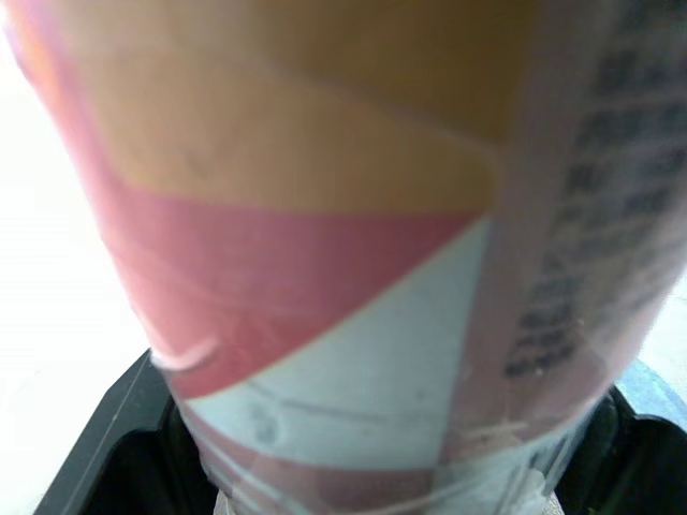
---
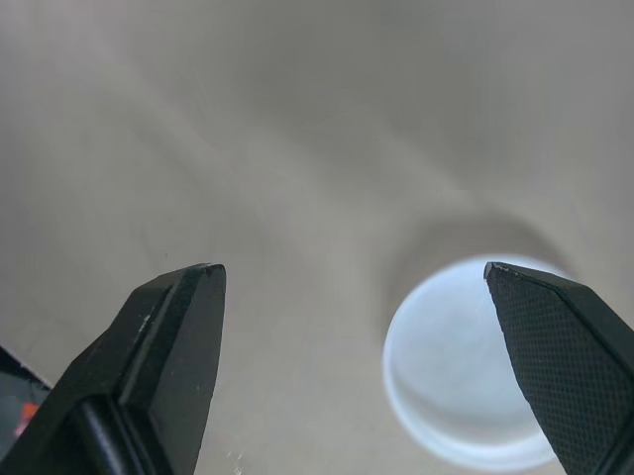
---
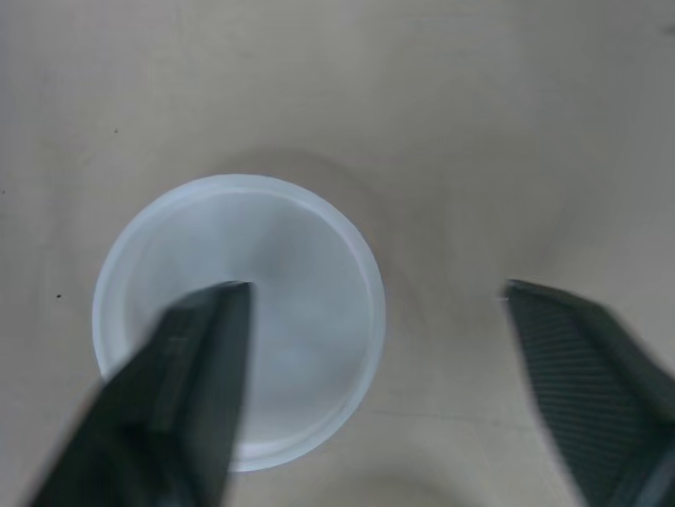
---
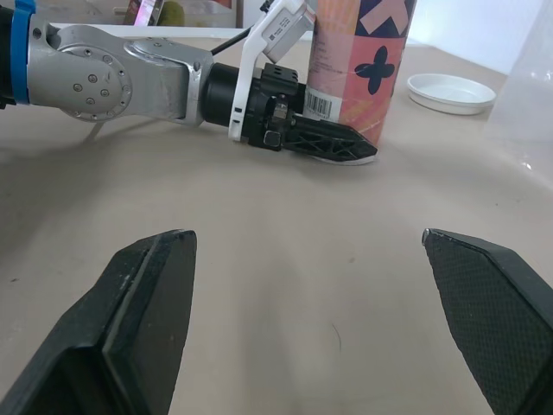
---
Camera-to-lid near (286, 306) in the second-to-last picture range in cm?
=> 10.2 cm.
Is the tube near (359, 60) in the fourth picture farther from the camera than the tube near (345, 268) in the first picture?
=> Yes.
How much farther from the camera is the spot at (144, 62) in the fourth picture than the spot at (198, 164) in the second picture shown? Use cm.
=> 9.1 cm.
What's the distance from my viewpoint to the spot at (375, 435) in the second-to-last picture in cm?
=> 10.5 cm.
